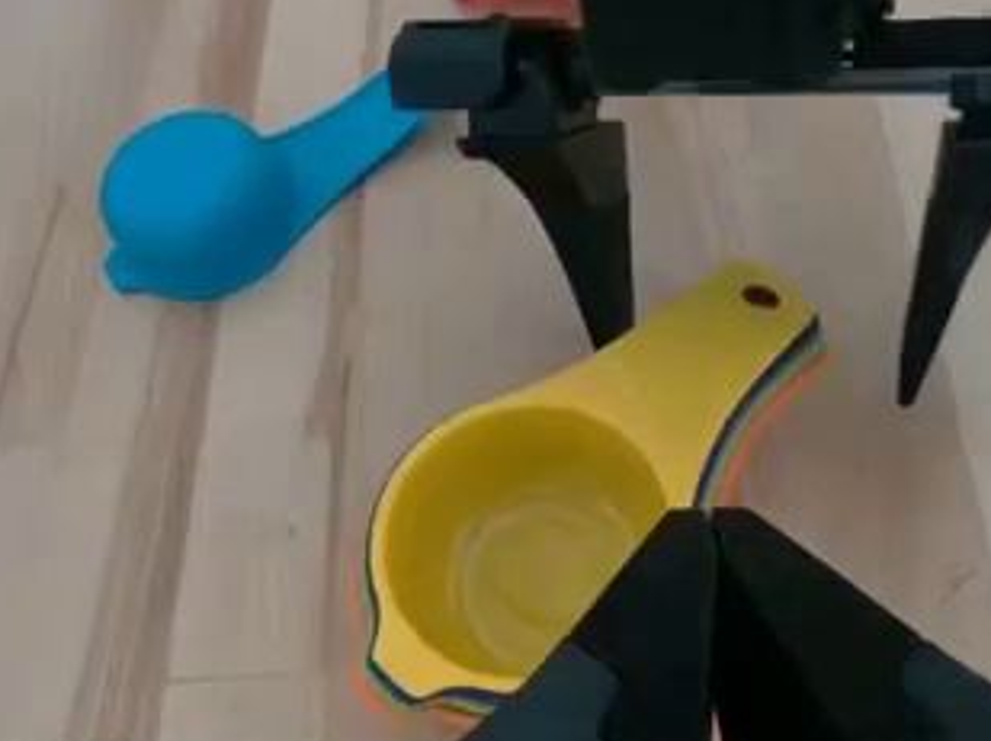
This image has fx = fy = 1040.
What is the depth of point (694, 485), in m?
0.237
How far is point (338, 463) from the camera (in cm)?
31.7
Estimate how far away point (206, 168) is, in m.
0.339
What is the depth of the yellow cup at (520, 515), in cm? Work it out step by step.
Actual size ≈ 14.2 cm
Endpoints: (369, 653), (780, 280)
Apparent size = √((780 − 369)² + (653 − 280)²) = 555 px
Depth = focal length × actual size ÷ apparent size = 1040 × 14.2 ÷ 555 = 26.6 cm
